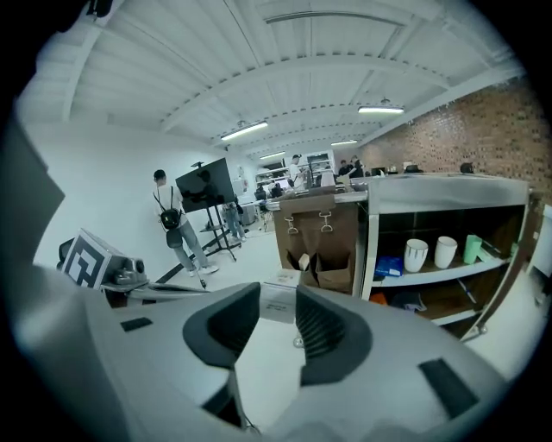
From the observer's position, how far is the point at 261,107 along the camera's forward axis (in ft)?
7.516

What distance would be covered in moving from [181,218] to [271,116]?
3054mm

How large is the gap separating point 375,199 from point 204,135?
4.135 m

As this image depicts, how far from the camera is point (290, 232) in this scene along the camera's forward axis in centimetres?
39.7

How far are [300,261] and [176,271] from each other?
9.358ft

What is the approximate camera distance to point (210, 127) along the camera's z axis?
2610mm

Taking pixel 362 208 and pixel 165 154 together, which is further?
pixel 165 154

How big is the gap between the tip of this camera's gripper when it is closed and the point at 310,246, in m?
0.315

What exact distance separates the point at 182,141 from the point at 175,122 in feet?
2.672

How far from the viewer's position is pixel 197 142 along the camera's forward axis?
2.911 m

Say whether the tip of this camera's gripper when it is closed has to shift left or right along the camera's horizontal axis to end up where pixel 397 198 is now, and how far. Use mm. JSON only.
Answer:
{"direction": "right", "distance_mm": 278}

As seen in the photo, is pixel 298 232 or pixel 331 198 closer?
pixel 331 198

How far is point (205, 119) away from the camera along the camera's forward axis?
7.256 ft

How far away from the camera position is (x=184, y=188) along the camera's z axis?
2.226 m

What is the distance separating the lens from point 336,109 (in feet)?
8.032

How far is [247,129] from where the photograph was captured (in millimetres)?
2465

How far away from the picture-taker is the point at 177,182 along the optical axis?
225.7 cm

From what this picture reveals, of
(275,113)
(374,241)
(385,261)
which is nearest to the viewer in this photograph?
(374,241)

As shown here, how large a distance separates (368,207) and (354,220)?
2.22 inches

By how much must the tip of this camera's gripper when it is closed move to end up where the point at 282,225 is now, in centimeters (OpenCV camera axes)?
(2.4, -3.3, 31.1)

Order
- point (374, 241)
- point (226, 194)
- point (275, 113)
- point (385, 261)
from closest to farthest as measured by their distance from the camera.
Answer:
point (374, 241)
point (385, 261)
point (226, 194)
point (275, 113)

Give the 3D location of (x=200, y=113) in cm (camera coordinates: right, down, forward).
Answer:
(-152.8, -211.9, 193.3)

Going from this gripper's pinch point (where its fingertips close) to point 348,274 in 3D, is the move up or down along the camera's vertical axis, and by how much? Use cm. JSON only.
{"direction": "down", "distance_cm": 10.4}

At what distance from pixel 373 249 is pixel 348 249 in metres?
0.075

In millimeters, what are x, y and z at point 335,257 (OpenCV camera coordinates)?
(181, 119, 378)

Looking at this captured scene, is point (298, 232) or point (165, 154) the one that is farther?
point (165, 154)

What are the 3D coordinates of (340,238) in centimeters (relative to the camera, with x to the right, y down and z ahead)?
(18.1, 5.5, 34.9)
